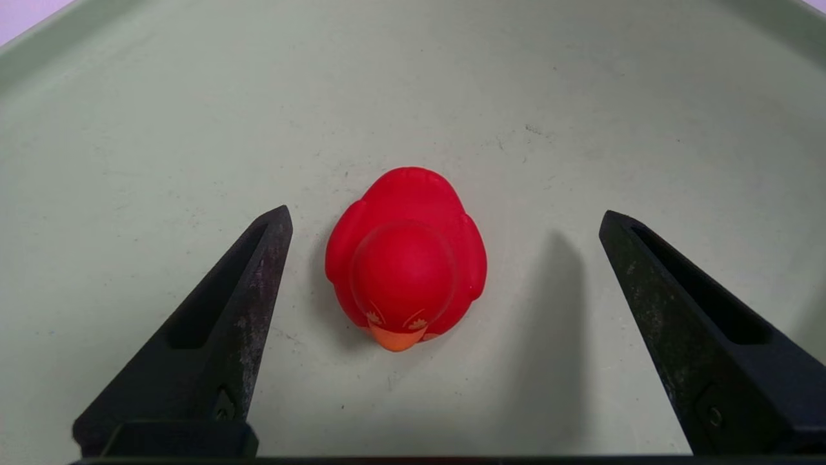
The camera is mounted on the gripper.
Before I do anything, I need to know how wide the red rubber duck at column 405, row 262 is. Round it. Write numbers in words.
Four centimetres
